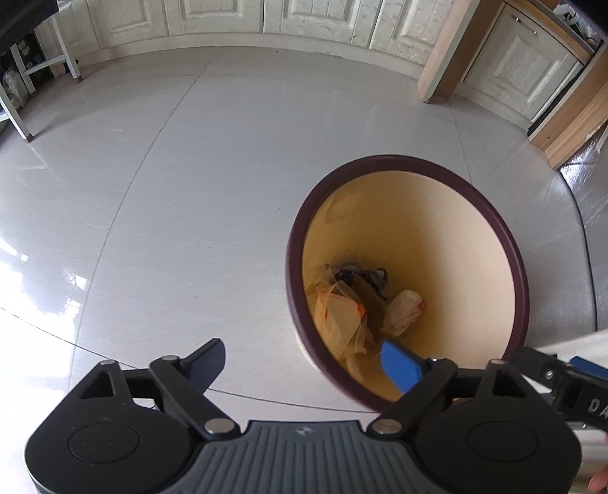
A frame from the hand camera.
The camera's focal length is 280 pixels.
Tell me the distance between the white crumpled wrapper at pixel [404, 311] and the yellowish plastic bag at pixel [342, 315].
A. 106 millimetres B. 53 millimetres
A. 106 millimetres
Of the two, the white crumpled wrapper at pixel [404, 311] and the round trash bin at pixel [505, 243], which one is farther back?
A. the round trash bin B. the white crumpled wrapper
B. the white crumpled wrapper
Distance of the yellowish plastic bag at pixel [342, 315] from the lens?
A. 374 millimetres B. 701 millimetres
A. 374 millimetres
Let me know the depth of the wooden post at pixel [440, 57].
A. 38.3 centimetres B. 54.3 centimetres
B. 54.3 centimetres
